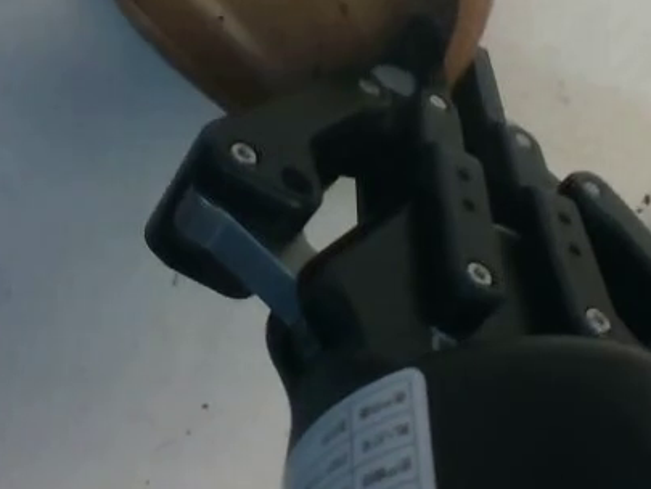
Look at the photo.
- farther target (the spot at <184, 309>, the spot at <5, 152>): spot at <184, 309>
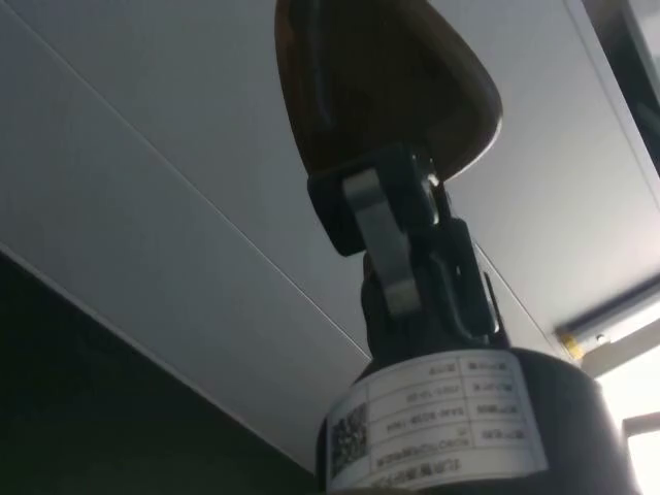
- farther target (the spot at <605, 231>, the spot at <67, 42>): spot at <605, 231>
